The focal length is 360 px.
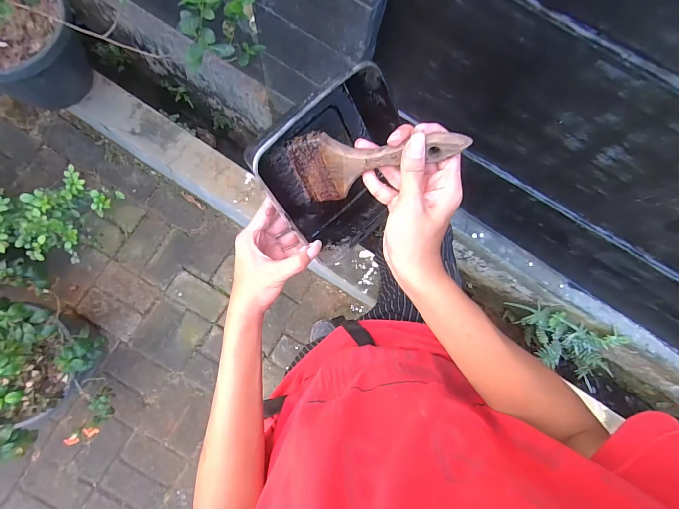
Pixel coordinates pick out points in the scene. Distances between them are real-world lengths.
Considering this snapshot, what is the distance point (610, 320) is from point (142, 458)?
5.663 feet

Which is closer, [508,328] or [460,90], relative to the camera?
[460,90]

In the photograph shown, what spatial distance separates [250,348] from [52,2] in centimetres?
113.0

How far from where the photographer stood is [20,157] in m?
1.243

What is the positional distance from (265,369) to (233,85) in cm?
102.0

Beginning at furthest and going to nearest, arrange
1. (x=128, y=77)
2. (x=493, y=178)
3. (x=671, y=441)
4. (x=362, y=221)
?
(x=128, y=77) → (x=493, y=178) → (x=362, y=221) → (x=671, y=441)

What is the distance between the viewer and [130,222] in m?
1.284

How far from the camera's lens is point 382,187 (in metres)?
0.340

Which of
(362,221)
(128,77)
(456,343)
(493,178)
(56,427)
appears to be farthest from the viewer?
(128,77)

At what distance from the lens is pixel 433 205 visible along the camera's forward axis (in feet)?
1.008

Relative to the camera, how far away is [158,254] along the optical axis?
4.213 feet

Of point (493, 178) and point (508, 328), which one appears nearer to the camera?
point (493, 178)

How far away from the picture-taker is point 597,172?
0.820 meters

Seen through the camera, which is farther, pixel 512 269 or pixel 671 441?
pixel 512 269

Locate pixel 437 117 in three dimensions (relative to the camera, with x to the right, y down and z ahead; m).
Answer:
(0.258, -0.360, 0.938)

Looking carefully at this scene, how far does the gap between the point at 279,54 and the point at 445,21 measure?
1.417ft

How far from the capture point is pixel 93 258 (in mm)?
1241

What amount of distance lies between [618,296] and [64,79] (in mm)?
1851

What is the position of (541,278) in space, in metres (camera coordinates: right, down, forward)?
(0.740, 0.089, 1.307)

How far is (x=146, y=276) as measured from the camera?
50.03 inches

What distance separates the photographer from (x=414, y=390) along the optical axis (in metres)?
0.350

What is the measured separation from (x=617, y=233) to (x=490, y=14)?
0.687 metres

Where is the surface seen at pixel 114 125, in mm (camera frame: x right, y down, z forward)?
(-729, -419, 1154)
